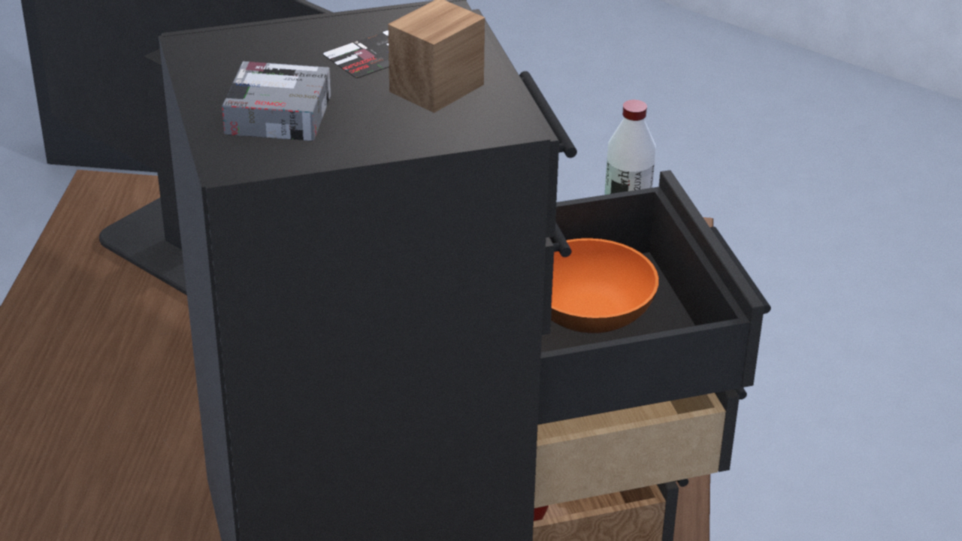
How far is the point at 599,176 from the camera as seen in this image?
156.29 inches

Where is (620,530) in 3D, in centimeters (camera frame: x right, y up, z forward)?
(14.1, -26.2, 173.8)

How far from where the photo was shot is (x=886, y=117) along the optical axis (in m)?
4.201

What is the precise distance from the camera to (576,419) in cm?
178.6

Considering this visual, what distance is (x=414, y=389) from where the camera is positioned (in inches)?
60.46

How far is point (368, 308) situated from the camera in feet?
4.817

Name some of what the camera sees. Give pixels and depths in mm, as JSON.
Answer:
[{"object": "block", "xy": [436, 55], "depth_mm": 1421}]

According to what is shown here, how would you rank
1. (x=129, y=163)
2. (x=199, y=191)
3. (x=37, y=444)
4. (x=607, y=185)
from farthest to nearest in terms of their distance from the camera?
(x=129, y=163) > (x=607, y=185) > (x=37, y=444) > (x=199, y=191)

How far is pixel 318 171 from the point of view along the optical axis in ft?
4.511

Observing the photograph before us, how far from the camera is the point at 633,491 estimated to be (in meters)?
1.804

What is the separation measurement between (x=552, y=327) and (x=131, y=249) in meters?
0.702

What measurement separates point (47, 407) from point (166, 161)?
351mm

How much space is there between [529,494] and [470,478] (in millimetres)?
69

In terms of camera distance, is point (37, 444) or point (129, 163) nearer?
point (37, 444)

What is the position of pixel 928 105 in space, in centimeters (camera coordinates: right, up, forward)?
(110.4, 40.7, 425.0)

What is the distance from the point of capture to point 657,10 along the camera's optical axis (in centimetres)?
463.2

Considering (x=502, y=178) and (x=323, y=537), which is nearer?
(x=502, y=178)

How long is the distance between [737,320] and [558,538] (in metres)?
0.291
